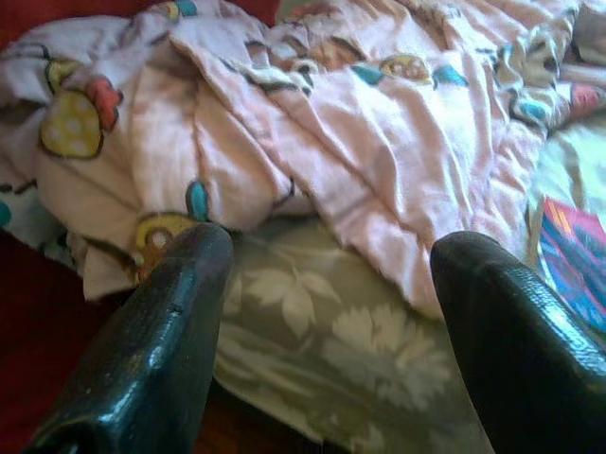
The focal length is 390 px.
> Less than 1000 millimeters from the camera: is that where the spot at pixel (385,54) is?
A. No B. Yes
B.
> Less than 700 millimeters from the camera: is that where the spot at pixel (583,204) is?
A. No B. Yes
B.
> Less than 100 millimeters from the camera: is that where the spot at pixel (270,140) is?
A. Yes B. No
B.
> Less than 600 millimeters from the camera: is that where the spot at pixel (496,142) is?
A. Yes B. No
A.
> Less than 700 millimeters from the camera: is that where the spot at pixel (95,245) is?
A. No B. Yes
B.
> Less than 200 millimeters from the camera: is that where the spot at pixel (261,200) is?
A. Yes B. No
B.
